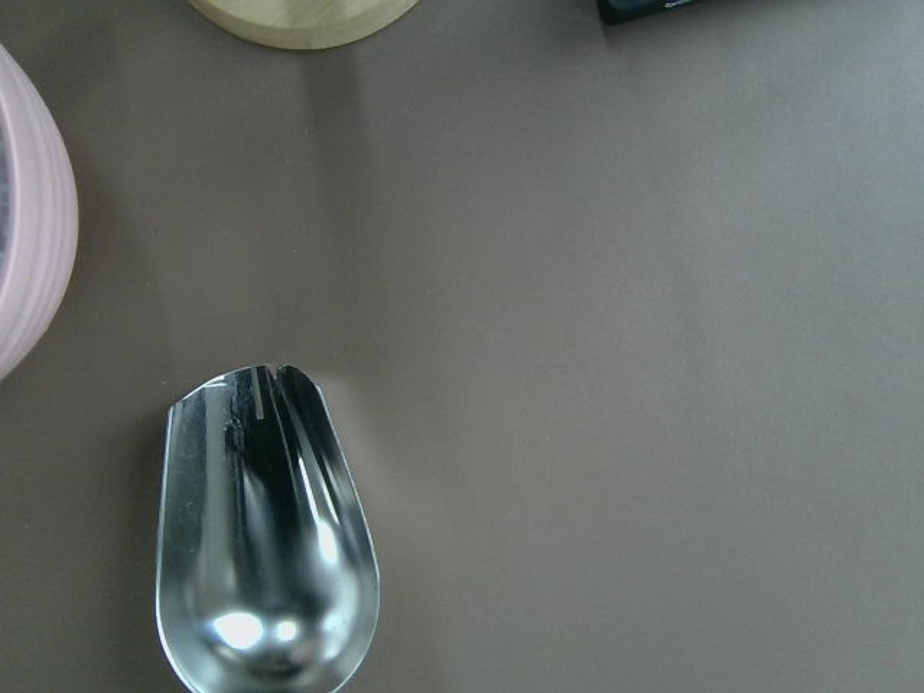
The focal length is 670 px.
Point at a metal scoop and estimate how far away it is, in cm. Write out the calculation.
Position in the image: (267, 571)
Endpoints: (159, 529), (367, 529)
Size in pixels = 367 - 159 = 208 px
Actual size ≈ 9.4 cm
Depth = focal length · actual size / size in pixels = 670 · 9.4 / 208 = 30.3 cm
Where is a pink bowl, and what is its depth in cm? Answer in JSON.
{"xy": [36, 176], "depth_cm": 23.4}
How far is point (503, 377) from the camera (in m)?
0.317
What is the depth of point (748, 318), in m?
0.313
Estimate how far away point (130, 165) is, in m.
0.316
